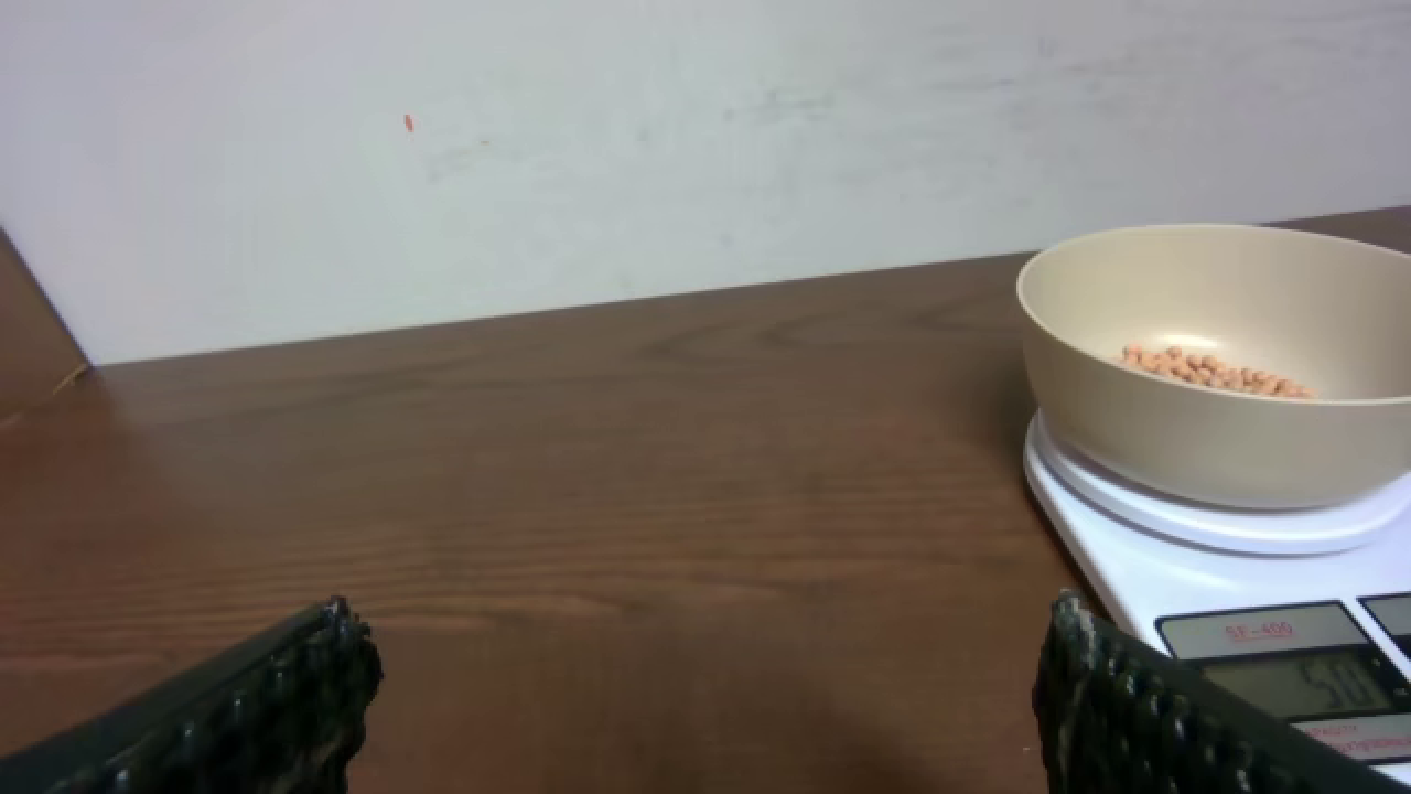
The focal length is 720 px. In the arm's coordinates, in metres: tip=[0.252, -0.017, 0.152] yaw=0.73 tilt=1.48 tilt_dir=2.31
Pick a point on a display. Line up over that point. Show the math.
Display: at (1315, 684)
Where the gripper would land: below the image
Gap right in the image ≈ 0.181 m
Gap up in the image ≈ 0.087 m
Image right, in the arm's axes = (cos(yaw), sin(yaw)) = (cos(0.73), sin(0.73)) = (0.745, 0.667)
Image up, in the arm's axes = (-sin(yaw), cos(yaw)) = (-0.667, 0.745)
Move = gap right · image right + gap up · image up = 0.181 · (0.745, 0.667) + 0.087 · (-0.667, 0.745) = (0.077, 0.186) m
Target = tip + move = (0.252, -0.017) + (0.077, 0.186) = (0.329, 0.169) m
Distance to move = √(0.077² + 0.186²) = 0.201 m
Lined up before moving (within 0.02 m)? 0.201 ≥ 0.02, so no
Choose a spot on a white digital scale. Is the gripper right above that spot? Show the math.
White digital scale: at (1262, 594)
Where the gripper would land: below the image
Gap right in the image ≈ 0.185 m
Gap up in the image ≈ 0.121 m
Image right, in the arm's axes = (cos(yaw), sin(yaw)) = (cos(0.73), sin(0.73)) = (0.745, 0.667)
Image up, in the arm's axes = (-sin(yaw), cos(yaw)) = (-0.667, 0.745)
Move = gap right · image right + gap up · image up = 0.185 · (0.745, 0.667) + 0.121 · (-0.667, 0.745) = (0.057, 0.214) m
Target = tip + move = (0.252, -0.017) + (0.057, 0.214) = (0.309, 0.197) m
Distance to move = √(0.057² + 0.214²) = 0.221 m
Lined up (within 0.02 m)? 0.221 ≥ 0.02, so no
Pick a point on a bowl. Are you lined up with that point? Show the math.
Bowl: at (1286, 301)
Where the gripper would land: below the image
Gap right in the image ≈ 0.260 m
Gap up in the image ≈ 0.245 m
Image right, in the arm's axes = (cos(yaw), sin(yaw)) = (cos(0.73), sin(0.73)) = (0.745, 0.667)
Image up, in the arm's axes = (-sin(yaw), cos(yaw)) = (-0.667, 0.745)
Move = gap right · image right + gap up · image up = 0.260 · (0.745, 0.667) + 0.245 · (-0.667, 0.745) = (0.030, 0.356) m
Target = tip + move = (0.252, -0.017) + (0.030, 0.356) = (0.282, 0.339) m
Distance to move = √(0.030² + 0.356²) = 0.357 m
Lined up (within 0.02 m)? 0.357 ≥ 0.02, so no
